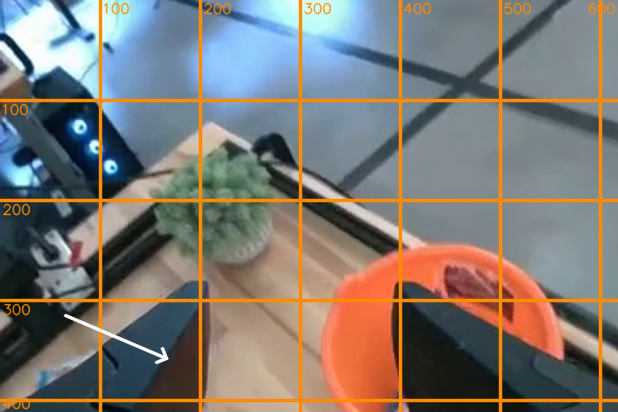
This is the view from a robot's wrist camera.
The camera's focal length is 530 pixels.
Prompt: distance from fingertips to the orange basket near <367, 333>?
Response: It measures 0.356 m.

